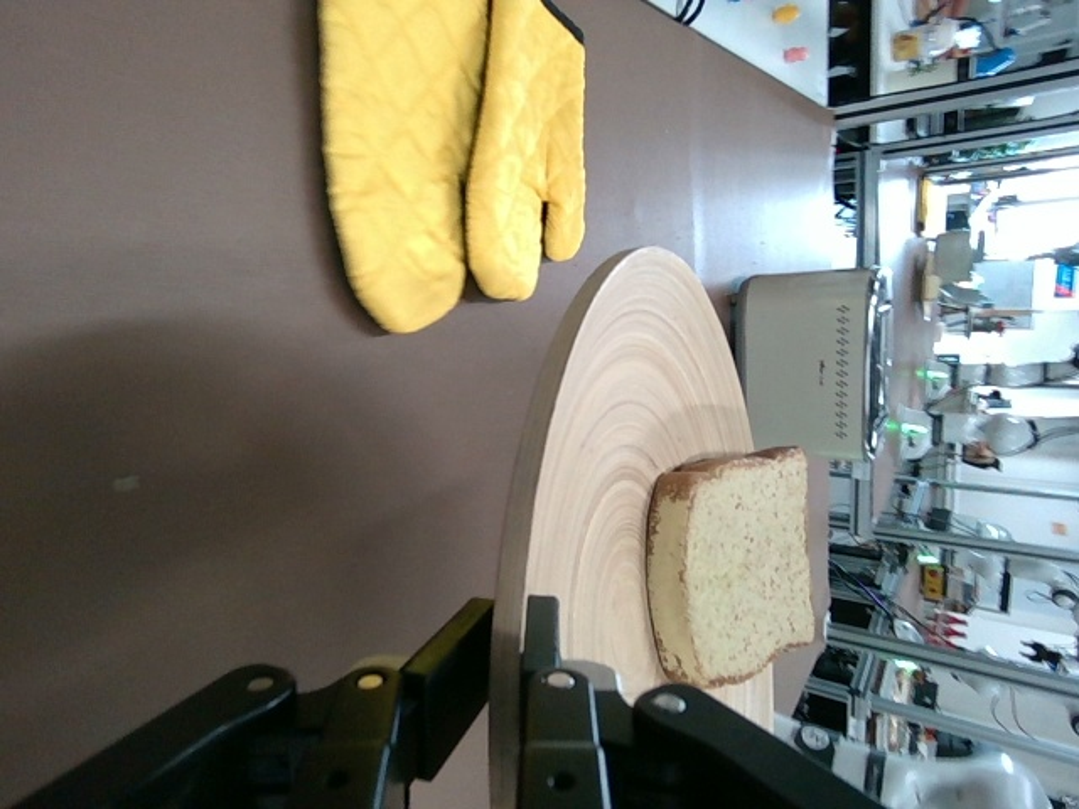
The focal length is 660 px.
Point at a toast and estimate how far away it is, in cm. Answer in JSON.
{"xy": [734, 567], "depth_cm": 30.2}
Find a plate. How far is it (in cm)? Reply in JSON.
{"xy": [624, 422], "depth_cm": 24.8}
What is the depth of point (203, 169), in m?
0.293
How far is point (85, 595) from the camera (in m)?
0.263
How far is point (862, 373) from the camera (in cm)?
79.4
